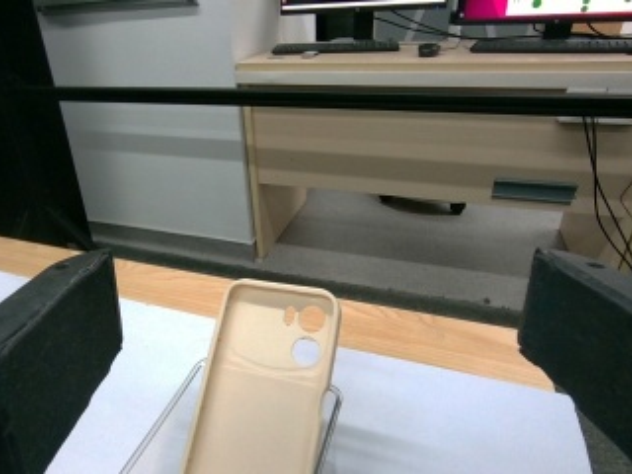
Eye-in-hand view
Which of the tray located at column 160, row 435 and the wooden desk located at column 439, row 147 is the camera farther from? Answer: It's the wooden desk.
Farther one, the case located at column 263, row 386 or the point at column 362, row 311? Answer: The point at column 362, row 311 is the farther one.
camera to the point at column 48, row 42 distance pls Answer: Estimated at 149.6 cm.
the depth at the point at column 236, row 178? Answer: Its depth is about 156.0 cm.
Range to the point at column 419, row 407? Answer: The camera is 33.9 cm from the point at column 419, row 407.
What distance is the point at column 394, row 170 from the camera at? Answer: 140.4 cm from the camera.
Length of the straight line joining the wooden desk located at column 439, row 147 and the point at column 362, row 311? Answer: Somewhere around 96.9 cm.
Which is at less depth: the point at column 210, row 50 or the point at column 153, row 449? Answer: Looks like the point at column 153, row 449.
